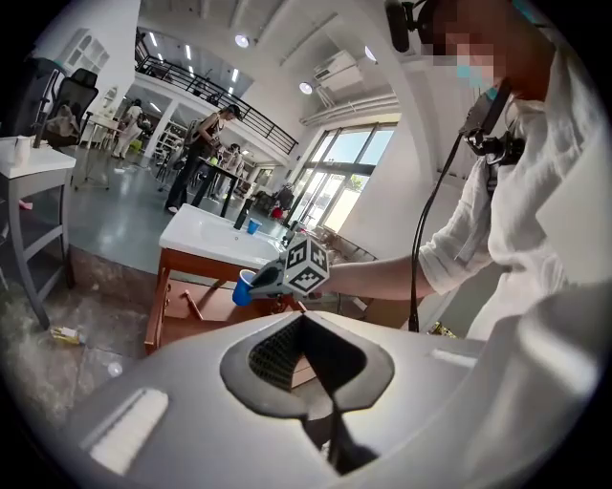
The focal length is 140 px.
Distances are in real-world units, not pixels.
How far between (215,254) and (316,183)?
457.5cm

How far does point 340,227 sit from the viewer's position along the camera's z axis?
122.38 inches

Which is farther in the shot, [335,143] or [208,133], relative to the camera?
[335,143]

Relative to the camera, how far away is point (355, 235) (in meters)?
2.809

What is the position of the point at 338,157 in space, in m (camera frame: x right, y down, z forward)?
(1.101, -2.691, 4.129)

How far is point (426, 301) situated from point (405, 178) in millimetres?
2183

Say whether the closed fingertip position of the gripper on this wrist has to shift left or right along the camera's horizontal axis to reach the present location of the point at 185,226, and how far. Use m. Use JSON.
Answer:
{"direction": "left", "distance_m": 0.440}

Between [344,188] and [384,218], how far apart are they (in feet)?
5.348

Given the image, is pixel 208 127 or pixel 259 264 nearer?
pixel 259 264

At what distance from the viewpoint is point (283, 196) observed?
4910mm

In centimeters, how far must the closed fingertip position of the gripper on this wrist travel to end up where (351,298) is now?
249.1

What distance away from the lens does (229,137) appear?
4.351 metres

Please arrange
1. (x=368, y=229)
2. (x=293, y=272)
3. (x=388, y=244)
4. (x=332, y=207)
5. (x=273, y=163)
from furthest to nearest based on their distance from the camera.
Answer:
(x=273, y=163), (x=332, y=207), (x=368, y=229), (x=388, y=244), (x=293, y=272)

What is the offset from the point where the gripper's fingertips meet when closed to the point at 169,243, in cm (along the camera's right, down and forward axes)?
(-38.9, -4.9, 21.4)

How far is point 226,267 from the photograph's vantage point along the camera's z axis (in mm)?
454

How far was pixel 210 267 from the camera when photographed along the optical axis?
16.65 inches

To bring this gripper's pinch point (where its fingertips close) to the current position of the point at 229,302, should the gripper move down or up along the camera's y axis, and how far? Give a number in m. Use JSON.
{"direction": "down", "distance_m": 0.269}

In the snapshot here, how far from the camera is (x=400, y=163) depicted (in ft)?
7.824

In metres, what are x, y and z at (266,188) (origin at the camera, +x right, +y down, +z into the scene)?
(-1.509, -2.168, 5.586)

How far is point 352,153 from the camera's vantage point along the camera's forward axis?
3738 mm

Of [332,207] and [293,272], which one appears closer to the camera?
[293,272]

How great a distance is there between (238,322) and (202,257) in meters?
0.401

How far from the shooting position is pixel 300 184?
5.126m

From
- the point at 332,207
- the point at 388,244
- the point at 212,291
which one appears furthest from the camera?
the point at 332,207

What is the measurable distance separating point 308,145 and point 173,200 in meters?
5.121

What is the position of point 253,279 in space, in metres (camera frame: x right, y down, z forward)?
(-0.122, 0.093, 0.338)

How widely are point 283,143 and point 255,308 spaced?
6.435m
